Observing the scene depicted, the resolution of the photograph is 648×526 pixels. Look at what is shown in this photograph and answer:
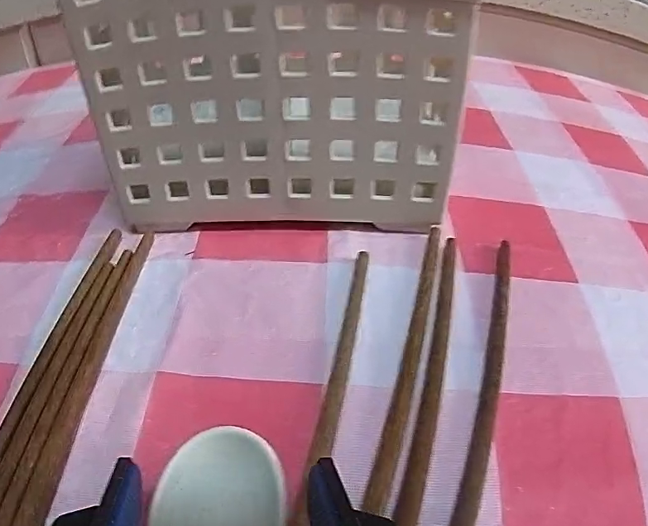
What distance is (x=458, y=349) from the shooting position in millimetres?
178

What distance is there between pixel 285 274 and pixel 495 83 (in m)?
0.284

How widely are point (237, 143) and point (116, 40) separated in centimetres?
6.1

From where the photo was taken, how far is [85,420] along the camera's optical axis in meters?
0.148

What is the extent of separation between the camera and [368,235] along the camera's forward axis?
0.731ft

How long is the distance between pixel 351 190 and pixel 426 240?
0.133 ft

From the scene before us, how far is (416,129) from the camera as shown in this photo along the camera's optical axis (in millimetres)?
190

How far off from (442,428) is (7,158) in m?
0.308

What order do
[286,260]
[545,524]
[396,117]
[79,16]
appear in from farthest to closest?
[286,260]
[396,117]
[79,16]
[545,524]

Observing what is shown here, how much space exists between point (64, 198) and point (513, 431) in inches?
9.44

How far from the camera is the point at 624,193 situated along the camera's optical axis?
0.275 meters

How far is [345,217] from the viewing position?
21.8 cm

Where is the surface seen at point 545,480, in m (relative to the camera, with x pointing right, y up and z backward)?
(0.073, -0.064, -0.141)

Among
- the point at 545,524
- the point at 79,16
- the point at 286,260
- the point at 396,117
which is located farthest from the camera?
the point at 286,260

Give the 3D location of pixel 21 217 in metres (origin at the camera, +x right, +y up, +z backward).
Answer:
(-0.157, 0.030, -0.236)

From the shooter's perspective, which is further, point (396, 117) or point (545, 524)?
point (396, 117)

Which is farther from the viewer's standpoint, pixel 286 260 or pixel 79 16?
pixel 286 260

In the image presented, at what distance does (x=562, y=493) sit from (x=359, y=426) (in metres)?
0.071

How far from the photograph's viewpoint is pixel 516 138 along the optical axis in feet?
1.015

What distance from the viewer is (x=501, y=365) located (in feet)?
0.562

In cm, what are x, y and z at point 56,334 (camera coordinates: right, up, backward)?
(-10.0, -2.5, -17.3)

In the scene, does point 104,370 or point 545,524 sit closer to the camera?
point 545,524

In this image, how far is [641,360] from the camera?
0.179m
